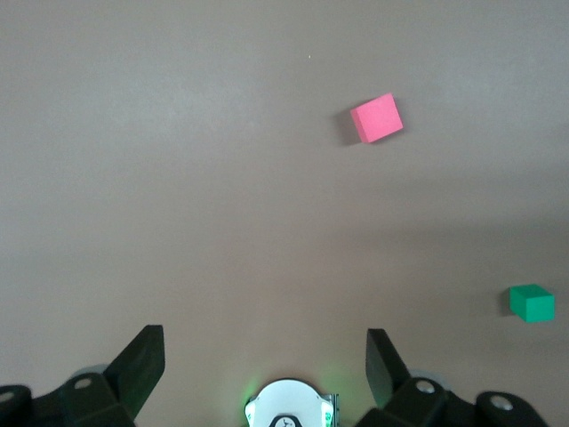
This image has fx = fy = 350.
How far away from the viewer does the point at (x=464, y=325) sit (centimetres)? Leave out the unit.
68.8

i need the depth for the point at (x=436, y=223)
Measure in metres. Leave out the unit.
0.643

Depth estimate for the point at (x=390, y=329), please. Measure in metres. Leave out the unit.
0.695

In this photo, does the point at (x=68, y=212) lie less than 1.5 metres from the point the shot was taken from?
Yep.

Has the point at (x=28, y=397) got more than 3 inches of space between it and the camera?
Yep.

